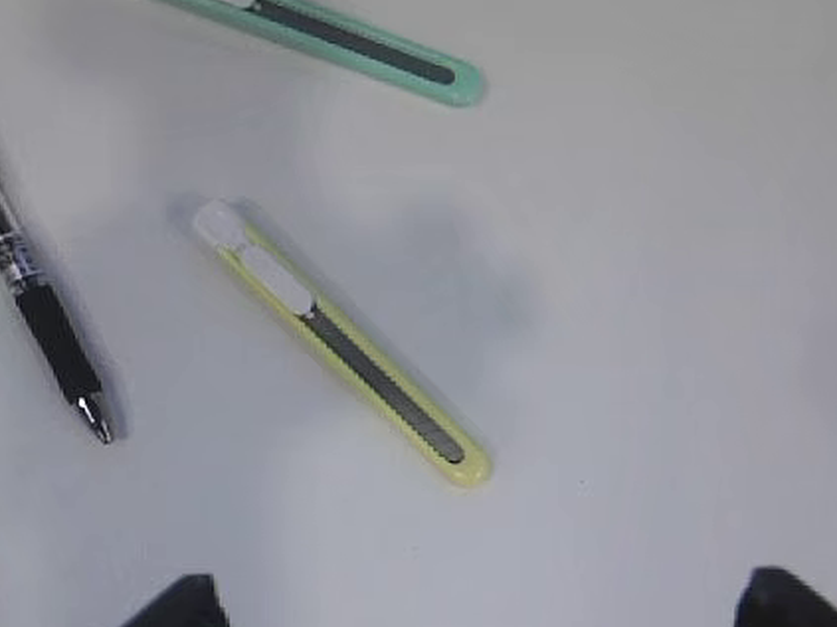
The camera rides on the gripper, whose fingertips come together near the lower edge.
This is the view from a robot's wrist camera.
How distant is the yellow knife at x=347, y=345 from the gripper fingertips? Answer in cm. A rough figure will do. Format: JSON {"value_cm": 21}
